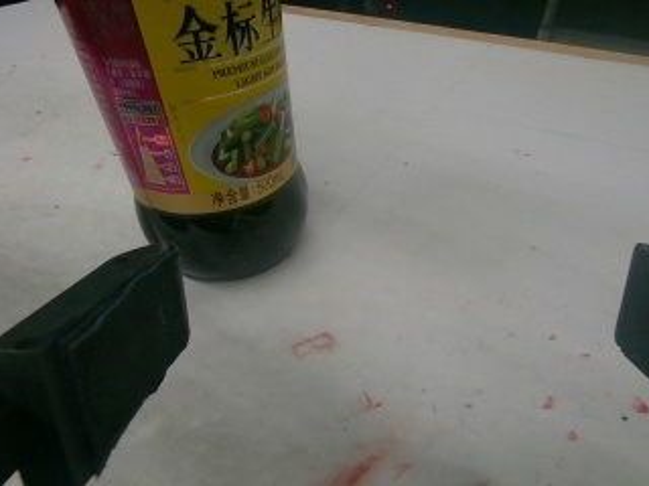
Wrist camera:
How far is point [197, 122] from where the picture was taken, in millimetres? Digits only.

129

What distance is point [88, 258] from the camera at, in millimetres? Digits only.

189

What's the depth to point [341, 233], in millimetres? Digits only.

193

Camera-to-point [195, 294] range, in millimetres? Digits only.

170

